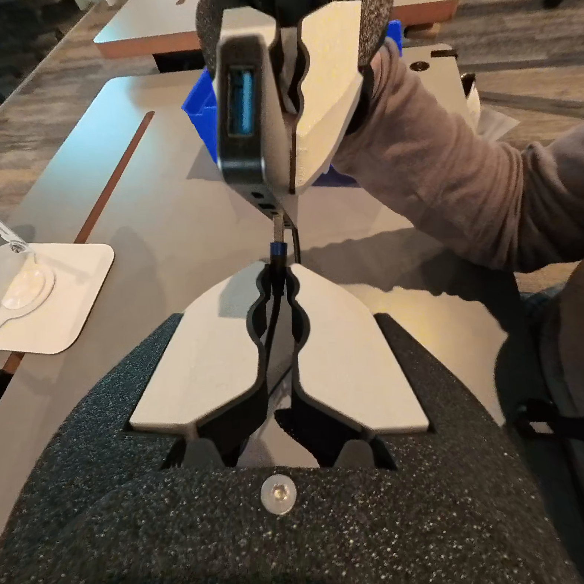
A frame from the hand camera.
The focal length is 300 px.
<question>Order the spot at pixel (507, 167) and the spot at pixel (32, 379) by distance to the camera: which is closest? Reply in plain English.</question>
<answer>The closer one is the spot at pixel (507, 167).</answer>
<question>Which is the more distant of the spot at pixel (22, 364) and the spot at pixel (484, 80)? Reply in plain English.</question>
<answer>The spot at pixel (484, 80), it's more distant.</answer>
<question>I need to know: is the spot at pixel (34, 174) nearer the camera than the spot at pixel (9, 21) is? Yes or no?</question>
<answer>yes</answer>
